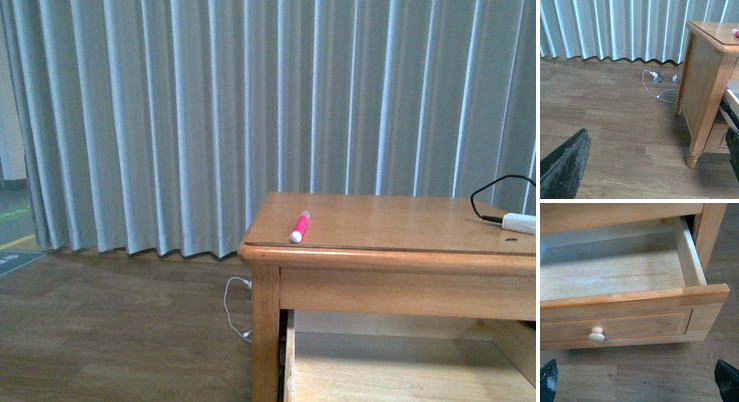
### Tell me how far the end effector's fingertips are from the drawer @ x=606, y=299. Report lengths in inches. Digits only.
6.1

